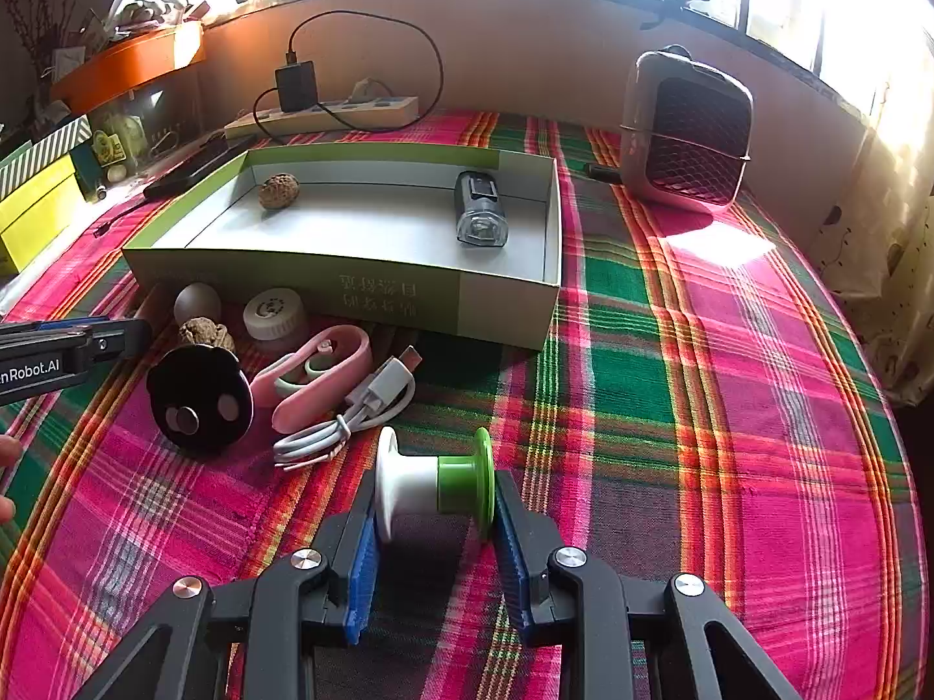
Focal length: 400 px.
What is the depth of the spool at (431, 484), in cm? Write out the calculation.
Real span ≈ 2.9 cm
Edges: (375, 484), (493, 484)
Span in pixels = 493 − 375 = 118 px
Depth = focal length × real span / span in pixels = 400 × 2.9 / 118 = 9.8 cm
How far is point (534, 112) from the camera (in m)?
0.433
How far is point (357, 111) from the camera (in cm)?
37.3
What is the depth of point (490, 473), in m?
0.096
